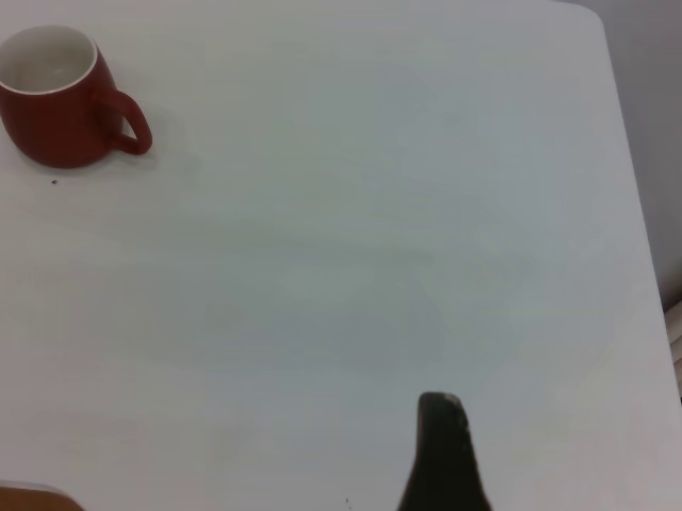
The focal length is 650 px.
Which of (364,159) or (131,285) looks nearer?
(131,285)

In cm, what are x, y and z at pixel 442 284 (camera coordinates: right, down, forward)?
(8.6, 1.9, 51.6)

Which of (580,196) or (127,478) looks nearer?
(127,478)

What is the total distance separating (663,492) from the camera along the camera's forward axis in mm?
448

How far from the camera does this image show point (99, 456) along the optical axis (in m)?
0.431

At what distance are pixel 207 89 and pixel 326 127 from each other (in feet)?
0.381

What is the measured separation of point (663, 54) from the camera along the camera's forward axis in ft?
2.230

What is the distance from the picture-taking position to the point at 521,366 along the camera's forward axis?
1.595 feet

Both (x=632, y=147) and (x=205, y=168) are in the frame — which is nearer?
(x=205, y=168)

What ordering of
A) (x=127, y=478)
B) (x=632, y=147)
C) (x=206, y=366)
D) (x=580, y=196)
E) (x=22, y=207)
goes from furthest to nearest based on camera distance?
(x=632, y=147), (x=580, y=196), (x=22, y=207), (x=206, y=366), (x=127, y=478)

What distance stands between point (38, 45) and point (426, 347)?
379 millimetres

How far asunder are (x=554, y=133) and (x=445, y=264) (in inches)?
7.23

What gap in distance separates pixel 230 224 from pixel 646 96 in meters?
0.493

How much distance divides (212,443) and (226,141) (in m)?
0.265

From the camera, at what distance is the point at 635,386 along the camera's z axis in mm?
485

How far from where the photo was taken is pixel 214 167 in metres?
0.556

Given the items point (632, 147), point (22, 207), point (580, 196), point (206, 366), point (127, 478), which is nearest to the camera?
point (127, 478)

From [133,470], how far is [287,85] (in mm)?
363

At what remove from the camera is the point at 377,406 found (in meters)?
0.463

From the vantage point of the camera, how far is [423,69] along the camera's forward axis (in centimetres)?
63.3

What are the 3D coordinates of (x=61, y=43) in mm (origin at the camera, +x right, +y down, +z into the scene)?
(-213, -170, 508)

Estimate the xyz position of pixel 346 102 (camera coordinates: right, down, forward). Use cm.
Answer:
(1.1, -14.8, 60.5)

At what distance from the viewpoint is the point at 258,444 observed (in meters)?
0.443
